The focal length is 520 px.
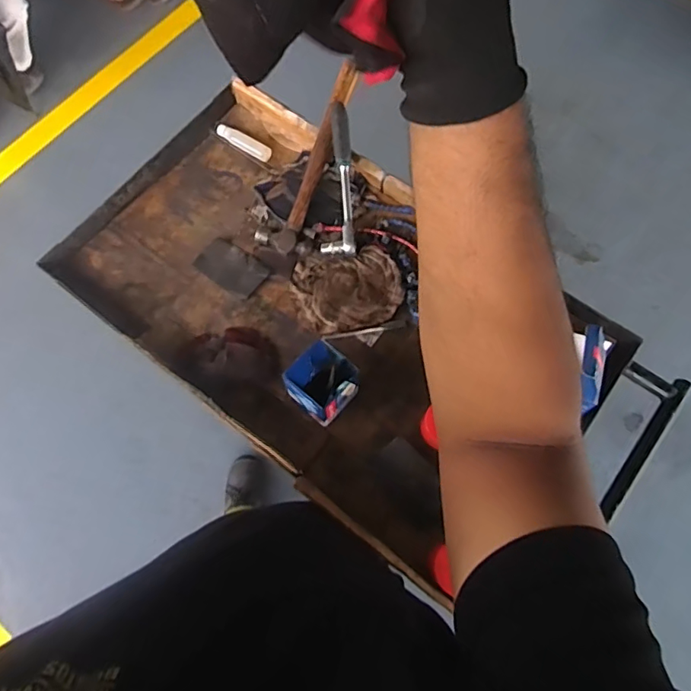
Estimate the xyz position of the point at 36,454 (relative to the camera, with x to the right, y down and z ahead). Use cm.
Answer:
(-100.0, 35.4, 167.7)

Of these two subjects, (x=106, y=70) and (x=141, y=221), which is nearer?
(x=141, y=221)

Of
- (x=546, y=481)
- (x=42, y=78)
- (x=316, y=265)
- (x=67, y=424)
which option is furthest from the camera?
(x=42, y=78)

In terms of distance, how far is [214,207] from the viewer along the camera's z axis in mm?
883

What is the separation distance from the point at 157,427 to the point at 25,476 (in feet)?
1.45

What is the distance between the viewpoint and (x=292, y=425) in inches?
29.77

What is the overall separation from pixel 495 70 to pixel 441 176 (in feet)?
0.17

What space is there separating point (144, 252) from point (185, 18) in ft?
5.67

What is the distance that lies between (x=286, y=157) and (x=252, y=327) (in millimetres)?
320

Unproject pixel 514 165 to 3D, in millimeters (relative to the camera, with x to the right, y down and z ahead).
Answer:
(84, -89, 257)

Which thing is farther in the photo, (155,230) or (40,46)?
(40,46)

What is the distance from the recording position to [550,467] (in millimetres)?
316

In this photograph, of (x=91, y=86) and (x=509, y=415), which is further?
(x=91, y=86)

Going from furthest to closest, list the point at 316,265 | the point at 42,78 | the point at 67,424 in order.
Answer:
the point at 42,78 → the point at 67,424 → the point at 316,265

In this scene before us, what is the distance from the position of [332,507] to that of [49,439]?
1.39 metres

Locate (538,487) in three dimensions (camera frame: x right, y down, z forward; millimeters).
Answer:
(113, 83, 302)

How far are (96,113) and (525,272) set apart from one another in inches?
86.12

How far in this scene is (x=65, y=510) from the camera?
165.5cm

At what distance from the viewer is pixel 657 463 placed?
1626 millimetres

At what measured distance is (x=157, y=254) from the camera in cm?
85.2

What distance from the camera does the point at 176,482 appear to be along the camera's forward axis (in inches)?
62.98

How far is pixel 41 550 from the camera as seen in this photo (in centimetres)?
163.0

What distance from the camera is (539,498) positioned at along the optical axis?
296 millimetres
